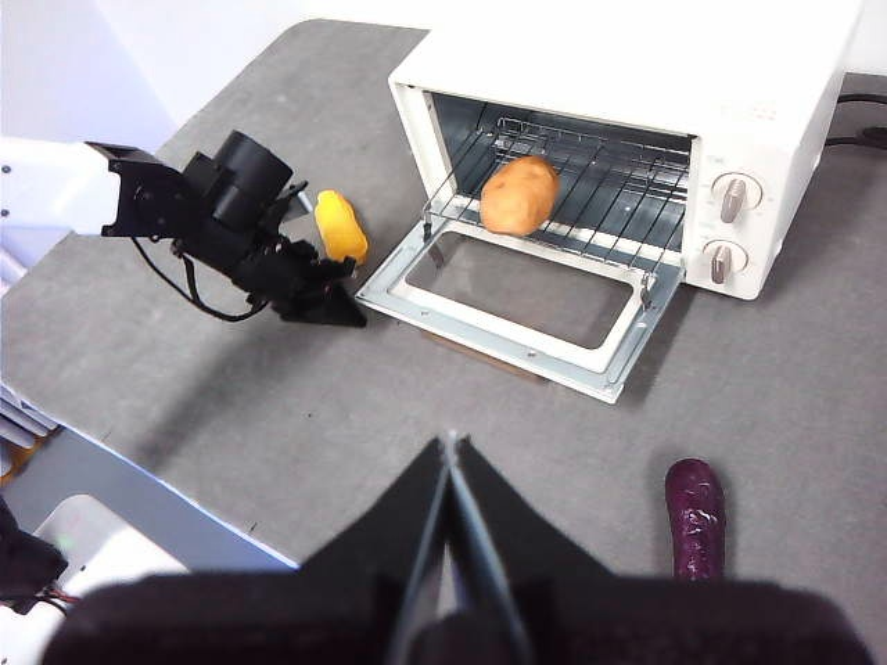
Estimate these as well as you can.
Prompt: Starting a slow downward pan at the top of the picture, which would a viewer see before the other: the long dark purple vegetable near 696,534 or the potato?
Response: the potato

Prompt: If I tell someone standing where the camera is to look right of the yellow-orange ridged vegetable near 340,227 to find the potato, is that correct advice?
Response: yes

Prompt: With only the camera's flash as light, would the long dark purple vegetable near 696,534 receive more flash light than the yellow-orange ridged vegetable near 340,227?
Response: yes

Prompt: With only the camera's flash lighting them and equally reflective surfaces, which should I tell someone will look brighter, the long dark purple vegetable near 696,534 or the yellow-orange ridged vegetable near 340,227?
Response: the long dark purple vegetable

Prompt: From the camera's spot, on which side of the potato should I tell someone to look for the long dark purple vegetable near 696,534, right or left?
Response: right

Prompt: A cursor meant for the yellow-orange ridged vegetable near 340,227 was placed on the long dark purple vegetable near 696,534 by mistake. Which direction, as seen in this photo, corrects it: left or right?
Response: left

